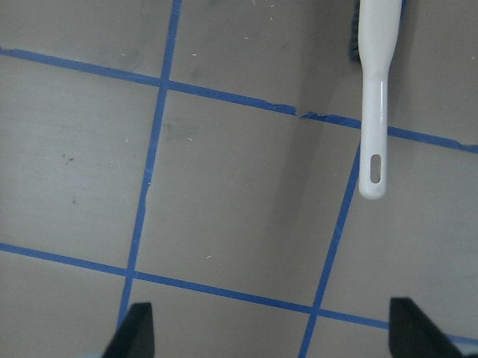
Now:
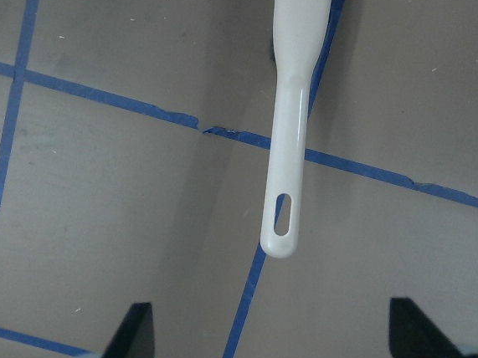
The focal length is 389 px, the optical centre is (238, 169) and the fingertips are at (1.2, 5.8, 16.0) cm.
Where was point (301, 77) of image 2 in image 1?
[382, 72]
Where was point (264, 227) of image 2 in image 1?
[362, 178]
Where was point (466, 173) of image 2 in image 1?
out of view
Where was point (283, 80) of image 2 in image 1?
[368, 76]
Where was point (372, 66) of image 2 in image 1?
[426, 59]
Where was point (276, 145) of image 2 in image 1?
[367, 121]
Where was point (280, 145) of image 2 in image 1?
[370, 121]
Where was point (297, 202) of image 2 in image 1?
[385, 159]
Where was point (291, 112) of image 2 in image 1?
[376, 97]
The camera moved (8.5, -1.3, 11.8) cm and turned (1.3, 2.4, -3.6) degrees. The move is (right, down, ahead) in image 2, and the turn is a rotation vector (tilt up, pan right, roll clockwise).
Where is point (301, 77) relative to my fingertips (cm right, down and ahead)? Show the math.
In image 1: (382, 72)
Lens distortion: small
Without the rotation = (382, 72) rotated by (-1.3, -2.4, 3.6) degrees = (368, 91)
Shift in x = 368 − 301 = 67 px
Pixels from centre = 368 − 238 = 130 px
Depth = (focal length × move right − pixels from centre × move ahead) / shift = (389 × 8.5 − 130 × 11.8) / 67 = (3306.5 − 1534) / 67 = 1772.5 / 67 = 26.5 cm
Right of the camera = (x − centre x) × depth / focal length = (301 − 238) × 26.5 / 389 = 4.3 cm
Down from the camera = (y − centre y) × depth / focal length = (77 − 169) × 26.5 / 389 = -6.3 cm
From the fingertips = (right, down, depth) − fingertips = (4.3, -6.3, 26.5) − (1.2, 5.8, 16.0) = (3.1, -12.1, 10.5) cm
Between the fingers? no
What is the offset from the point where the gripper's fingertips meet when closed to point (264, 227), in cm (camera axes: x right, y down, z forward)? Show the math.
In image 1: (362, 178)
Lens distortion: small
Without the rotation = (362, 178) rotated by (-1.3, -2.4, 3.6) degrees = (343, 194)
Shift in x = 343 − 264 = 79 px
Pixels from centre = 343 − 238 = 105 px
Depth = (focal length × move right − pixels from centre × move ahead) / shift = (389 × 8.5 − 105 × 11.8) / 79 = (3306.5 − 1239) / 79 = 2067.5 / 79 = 26.2 cm
Right of the camera = (x − centre x) × depth / focal length = (264 − 238) × 26.2 / 389 = 1.8 cm
Down from the camera = (y − centre y) × depth / focal length = (227 − 169) × 26.2 / 389 = 3.9 cm
From the fingertips = (right, down, depth) − fingertips = (1.8, 3.9, 26.2) − (1.2, 5.8, 16.0) = (0.6, -1.9, 10.2) cm
Between the fingers? no
